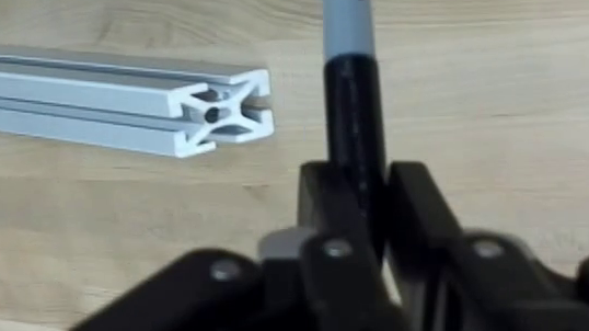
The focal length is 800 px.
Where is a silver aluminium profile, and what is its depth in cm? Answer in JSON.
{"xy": [157, 106], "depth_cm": 39.8}
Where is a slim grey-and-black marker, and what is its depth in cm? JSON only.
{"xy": [351, 68], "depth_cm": 17.8}
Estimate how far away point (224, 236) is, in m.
0.472
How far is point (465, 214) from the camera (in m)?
0.392
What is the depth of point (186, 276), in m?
0.118
